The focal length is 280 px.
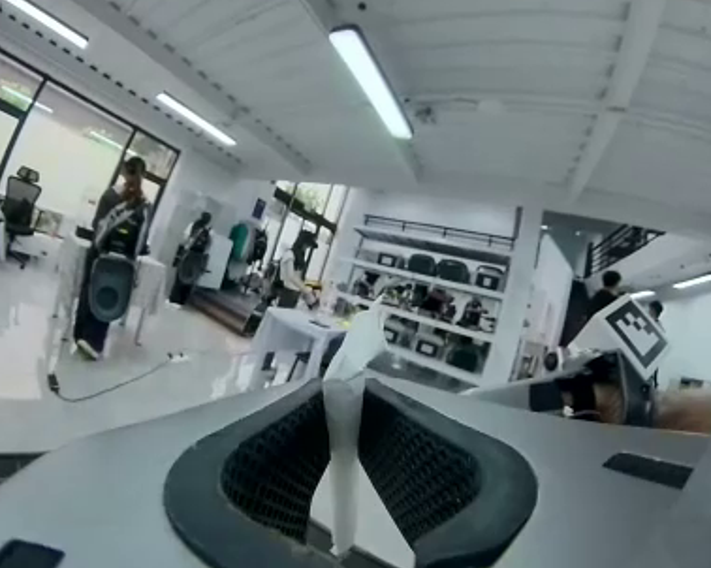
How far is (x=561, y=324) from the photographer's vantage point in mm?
4218

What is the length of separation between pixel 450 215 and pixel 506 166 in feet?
14.712

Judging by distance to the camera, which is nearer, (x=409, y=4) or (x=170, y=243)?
(x=409, y=4)

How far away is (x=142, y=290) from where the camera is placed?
207.3cm

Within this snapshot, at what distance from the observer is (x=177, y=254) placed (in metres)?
4.083

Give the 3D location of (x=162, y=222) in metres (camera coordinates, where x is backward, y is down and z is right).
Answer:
(-4.089, -0.951, -3.223)

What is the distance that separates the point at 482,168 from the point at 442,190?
1.942 feet

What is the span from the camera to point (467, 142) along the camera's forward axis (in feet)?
8.668

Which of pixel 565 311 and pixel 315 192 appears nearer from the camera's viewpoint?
pixel 565 311

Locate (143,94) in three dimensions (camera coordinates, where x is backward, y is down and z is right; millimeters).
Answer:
(-3034, -2756, -3179)

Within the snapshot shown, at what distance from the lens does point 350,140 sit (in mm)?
3252

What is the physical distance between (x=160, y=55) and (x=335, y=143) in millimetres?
2334

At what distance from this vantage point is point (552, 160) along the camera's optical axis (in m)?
2.484

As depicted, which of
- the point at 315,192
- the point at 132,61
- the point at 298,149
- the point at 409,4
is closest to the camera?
the point at 409,4

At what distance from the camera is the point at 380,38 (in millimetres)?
1600

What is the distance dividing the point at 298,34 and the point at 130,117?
3595mm

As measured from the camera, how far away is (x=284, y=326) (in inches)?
95.57

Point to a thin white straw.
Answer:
(339,467)
